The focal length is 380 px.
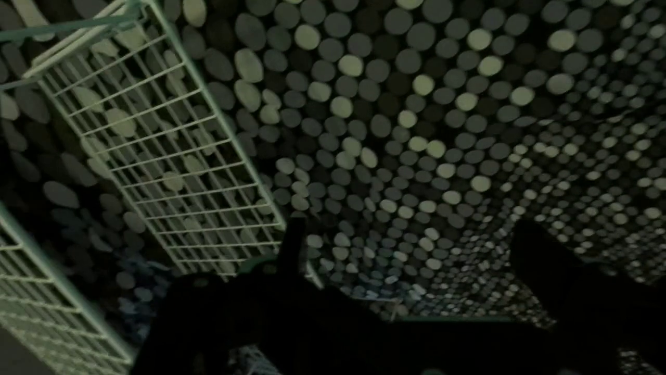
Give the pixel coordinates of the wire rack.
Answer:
(230, 139)

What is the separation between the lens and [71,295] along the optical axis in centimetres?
25.0
